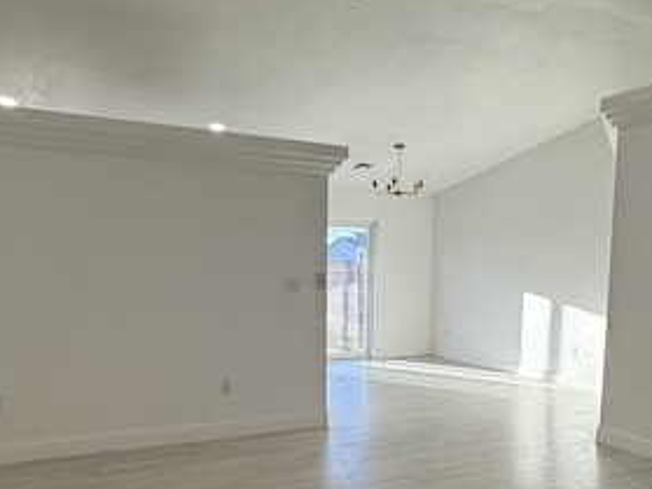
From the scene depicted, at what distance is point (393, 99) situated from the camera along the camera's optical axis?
5.88 meters

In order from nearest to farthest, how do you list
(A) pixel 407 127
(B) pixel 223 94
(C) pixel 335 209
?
(B) pixel 223 94 < (A) pixel 407 127 < (C) pixel 335 209

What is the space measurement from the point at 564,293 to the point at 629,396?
3.16 metres

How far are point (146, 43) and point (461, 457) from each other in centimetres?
382

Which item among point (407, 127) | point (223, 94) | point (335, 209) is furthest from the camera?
point (335, 209)

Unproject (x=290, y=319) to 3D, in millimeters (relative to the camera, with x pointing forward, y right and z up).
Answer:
(4571, -266, -641)

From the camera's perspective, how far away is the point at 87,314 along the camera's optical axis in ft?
13.0

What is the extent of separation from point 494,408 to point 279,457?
2.50 meters

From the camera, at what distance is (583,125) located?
6.92 meters

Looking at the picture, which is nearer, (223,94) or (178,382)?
(178,382)

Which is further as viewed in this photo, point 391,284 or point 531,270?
point 391,284

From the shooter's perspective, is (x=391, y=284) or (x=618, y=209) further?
(x=391, y=284)

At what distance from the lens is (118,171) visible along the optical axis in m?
4.09

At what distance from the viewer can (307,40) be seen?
187 inches

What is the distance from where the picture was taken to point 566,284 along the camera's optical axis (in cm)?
694

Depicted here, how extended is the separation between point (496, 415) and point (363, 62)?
3.31 meters

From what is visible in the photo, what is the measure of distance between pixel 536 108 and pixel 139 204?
14.6 ft

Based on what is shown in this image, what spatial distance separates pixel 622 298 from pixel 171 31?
3826 mm

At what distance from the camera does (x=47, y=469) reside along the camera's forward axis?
353cm

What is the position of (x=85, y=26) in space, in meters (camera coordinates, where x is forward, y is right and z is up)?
(4.41, -1.68, 1.47)

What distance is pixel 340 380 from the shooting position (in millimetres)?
6827

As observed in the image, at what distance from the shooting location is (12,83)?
516cm

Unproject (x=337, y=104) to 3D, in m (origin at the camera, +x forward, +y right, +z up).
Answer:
(5.84, 0.14, 1.29)
